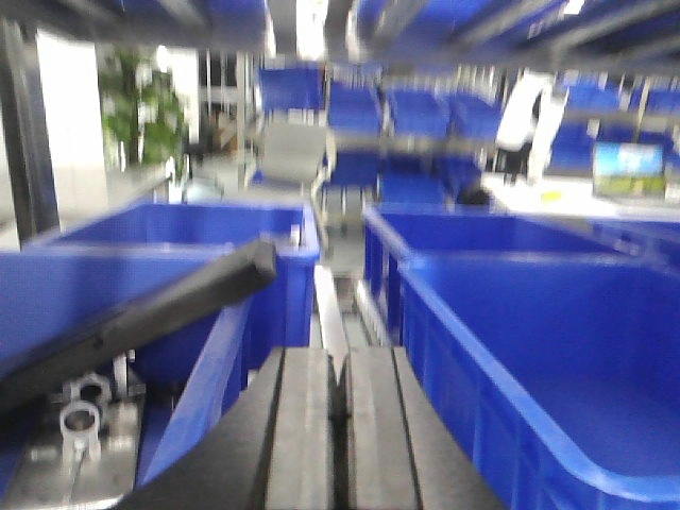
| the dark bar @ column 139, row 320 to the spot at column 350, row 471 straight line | 44.6cm |
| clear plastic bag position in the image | can't see any clear plastic bag |
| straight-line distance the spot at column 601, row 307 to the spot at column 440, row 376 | 28.7cm |
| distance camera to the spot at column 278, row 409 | 9.2cm |
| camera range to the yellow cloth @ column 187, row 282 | no yellow cloth visible |
